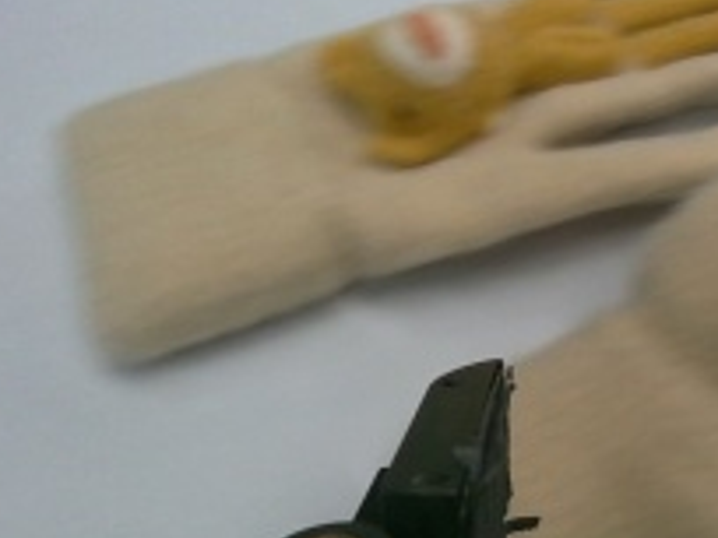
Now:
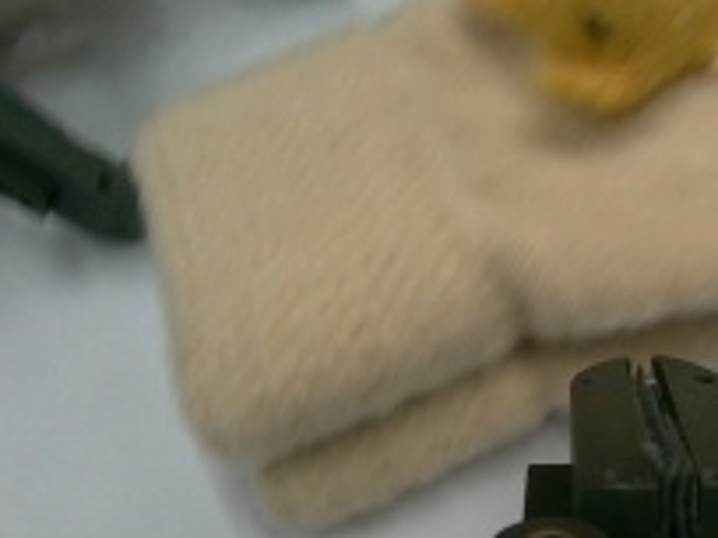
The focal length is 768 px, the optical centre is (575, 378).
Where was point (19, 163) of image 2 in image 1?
out of view
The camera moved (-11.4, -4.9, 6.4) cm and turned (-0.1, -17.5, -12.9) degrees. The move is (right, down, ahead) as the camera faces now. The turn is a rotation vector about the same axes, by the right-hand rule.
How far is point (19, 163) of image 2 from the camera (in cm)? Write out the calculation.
In image 1: out of view, so can't triangulate
Estimated depth ≈ 15.5 cm
